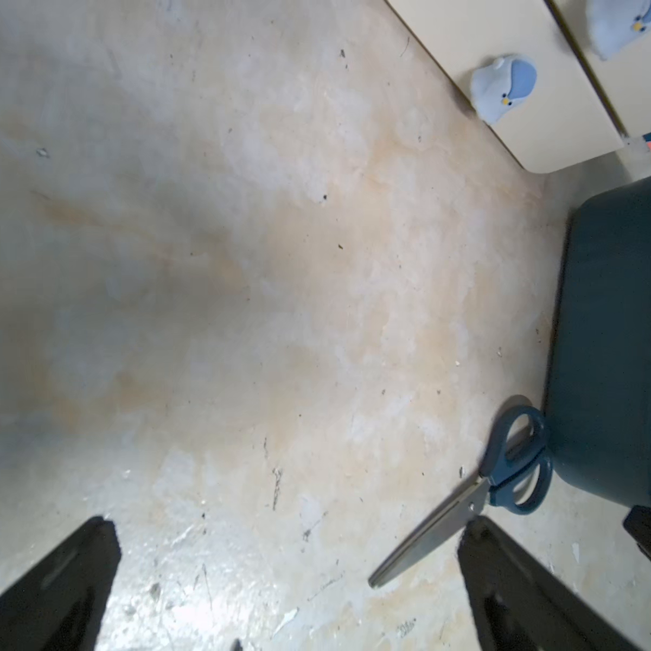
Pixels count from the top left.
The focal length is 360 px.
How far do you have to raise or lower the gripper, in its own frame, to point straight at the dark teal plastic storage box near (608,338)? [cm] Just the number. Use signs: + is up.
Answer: -2.8
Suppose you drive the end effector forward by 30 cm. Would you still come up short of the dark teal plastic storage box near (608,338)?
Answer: No
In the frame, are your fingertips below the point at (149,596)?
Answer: No
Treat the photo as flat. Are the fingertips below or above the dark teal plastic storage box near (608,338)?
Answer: Below
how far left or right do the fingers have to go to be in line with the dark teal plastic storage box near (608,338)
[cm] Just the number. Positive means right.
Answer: 21.0
